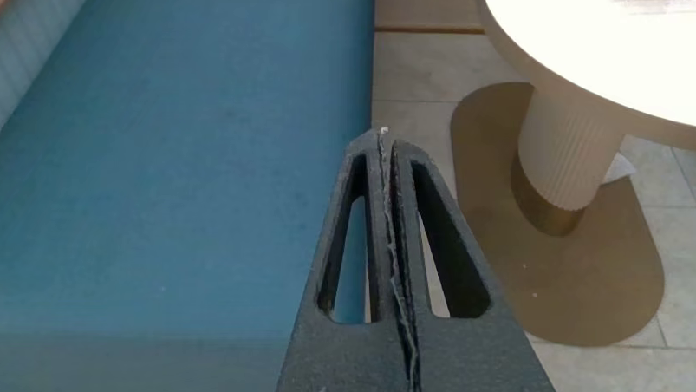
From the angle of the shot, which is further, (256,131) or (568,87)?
(256,131)

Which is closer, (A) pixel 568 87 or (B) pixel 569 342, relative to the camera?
(A) pixel 568 87

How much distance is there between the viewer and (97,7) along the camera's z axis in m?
1.006

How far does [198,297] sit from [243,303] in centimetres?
5.2

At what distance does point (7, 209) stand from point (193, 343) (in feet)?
1.033

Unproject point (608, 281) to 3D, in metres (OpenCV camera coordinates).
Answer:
(0.553, 0.181, 1.236)

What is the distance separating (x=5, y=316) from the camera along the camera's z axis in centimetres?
60.6

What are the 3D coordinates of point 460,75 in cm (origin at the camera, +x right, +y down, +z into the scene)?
(33.6, -36.1, 170.0)

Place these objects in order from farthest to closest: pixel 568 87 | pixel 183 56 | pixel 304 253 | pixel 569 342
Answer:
pixel 569 342 → pixel 183 56 → pixel 304 253 → pixel 568 87

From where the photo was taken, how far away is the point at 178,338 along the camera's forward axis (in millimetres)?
594

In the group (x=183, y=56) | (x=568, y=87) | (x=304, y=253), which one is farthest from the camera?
(x=183, y=56)

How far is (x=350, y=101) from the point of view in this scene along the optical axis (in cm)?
82.7

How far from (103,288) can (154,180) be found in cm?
15.9

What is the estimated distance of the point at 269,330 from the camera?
1.949ft

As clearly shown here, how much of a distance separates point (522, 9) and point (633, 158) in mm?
1209

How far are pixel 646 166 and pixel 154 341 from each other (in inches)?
51.24

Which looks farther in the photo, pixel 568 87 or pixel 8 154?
pixel 8 154

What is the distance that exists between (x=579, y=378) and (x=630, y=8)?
0.881 metres

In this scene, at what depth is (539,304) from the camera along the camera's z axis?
1202 mm

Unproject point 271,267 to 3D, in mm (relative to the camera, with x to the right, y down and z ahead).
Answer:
(-85, 80, 639)

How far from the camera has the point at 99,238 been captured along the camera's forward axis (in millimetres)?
669

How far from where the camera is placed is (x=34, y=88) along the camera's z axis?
0.861 metres

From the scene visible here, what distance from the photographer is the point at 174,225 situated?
67.8 cm
